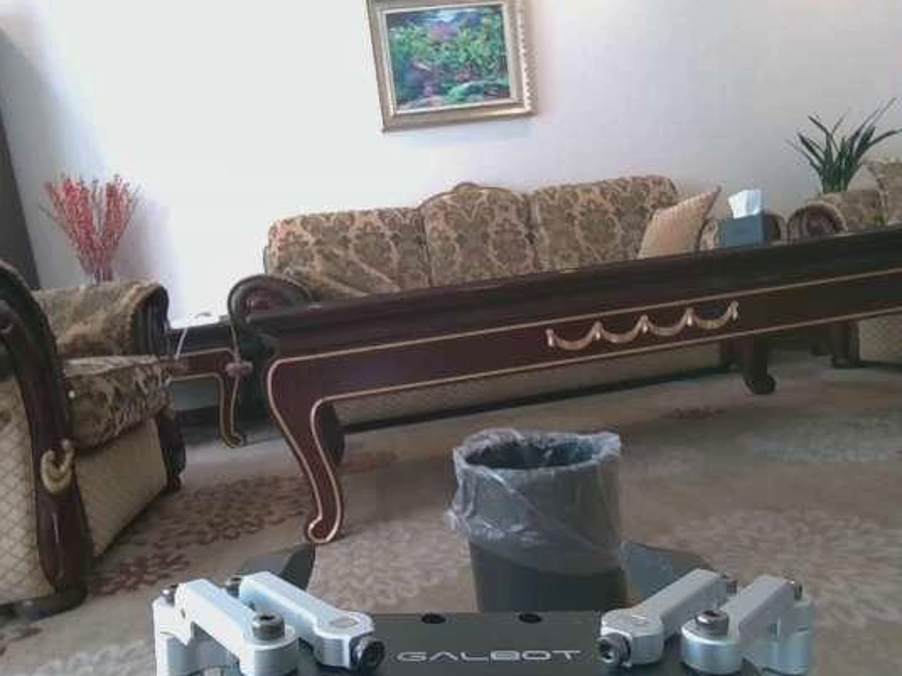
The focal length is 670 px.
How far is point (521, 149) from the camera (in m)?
3.481
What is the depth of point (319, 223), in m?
3.129
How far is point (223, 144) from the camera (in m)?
3.282
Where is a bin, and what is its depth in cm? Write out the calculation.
Pixel: (538, 516)
Edges: (449, 520), (621, 520)
Span in pixels = 621 − 449 = 172 px
Real span ≈ 22.8 cm
Depth = focal length × real span / span in pixels = 670 × 22.8 / 172 = 88.8 cm
